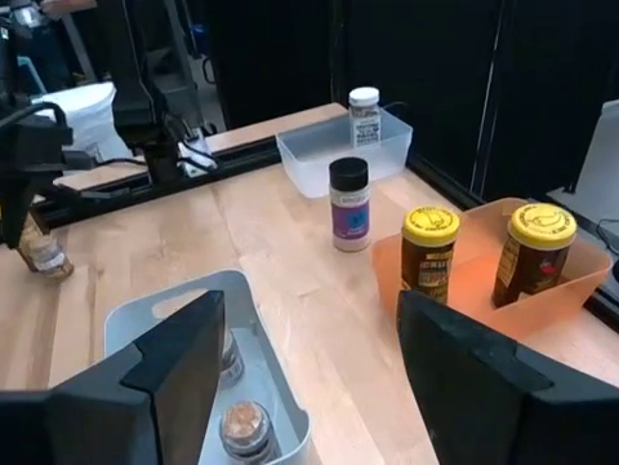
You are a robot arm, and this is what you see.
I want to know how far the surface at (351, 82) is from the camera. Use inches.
54.5 inches
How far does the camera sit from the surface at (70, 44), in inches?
86.1 inches
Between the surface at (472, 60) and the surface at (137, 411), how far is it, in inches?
63.3 inches
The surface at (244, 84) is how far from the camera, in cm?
154.8 centimetres
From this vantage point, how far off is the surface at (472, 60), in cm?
143.7 centimetres
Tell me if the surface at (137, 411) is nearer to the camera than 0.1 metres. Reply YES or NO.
YES
